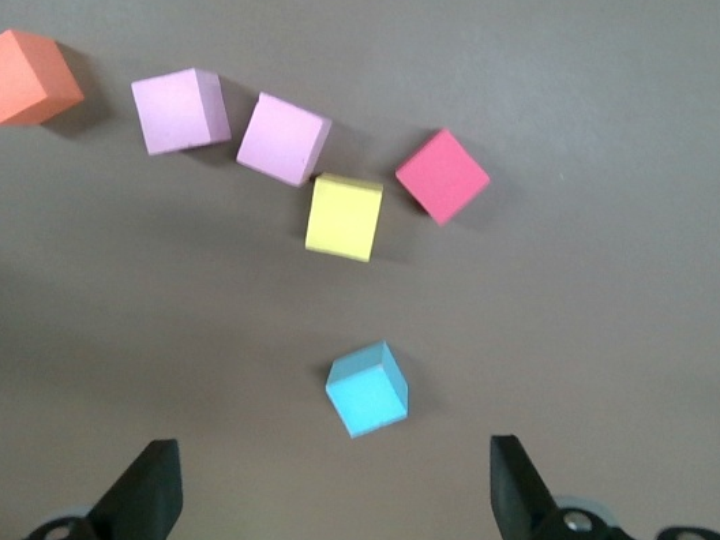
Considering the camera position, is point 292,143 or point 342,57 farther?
point 342,57

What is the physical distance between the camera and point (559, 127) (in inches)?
19.24

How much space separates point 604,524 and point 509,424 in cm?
49.8

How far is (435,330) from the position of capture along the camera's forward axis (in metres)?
0.556

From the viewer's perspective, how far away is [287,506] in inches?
24.95

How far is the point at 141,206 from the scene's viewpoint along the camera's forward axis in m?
0.548

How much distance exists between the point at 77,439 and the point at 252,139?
0.430 meters

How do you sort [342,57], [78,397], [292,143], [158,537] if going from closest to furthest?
[158,537], [292,143], [342,57], [78,397]

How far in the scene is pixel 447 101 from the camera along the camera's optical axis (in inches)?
19.39

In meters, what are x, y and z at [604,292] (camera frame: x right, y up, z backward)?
(0.247, -0.023, -0.527)

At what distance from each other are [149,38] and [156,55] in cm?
1.6

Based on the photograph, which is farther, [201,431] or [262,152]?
[201,431]

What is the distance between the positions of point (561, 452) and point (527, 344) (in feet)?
0.440

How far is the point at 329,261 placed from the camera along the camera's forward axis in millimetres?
546

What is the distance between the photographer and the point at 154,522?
13.4cm

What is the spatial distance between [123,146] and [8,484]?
1.470 feet

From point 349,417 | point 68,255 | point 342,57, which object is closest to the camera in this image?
point 342,57

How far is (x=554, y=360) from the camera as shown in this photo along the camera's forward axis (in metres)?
0.552

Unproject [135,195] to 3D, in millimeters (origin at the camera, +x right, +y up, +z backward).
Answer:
(-231, 77, -546)

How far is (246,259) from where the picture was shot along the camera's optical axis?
55.4cm

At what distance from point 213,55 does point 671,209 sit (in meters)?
0.467

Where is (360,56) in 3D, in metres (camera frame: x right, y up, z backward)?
(0.001, 0.201, -0.489)

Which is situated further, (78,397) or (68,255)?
(78,397)
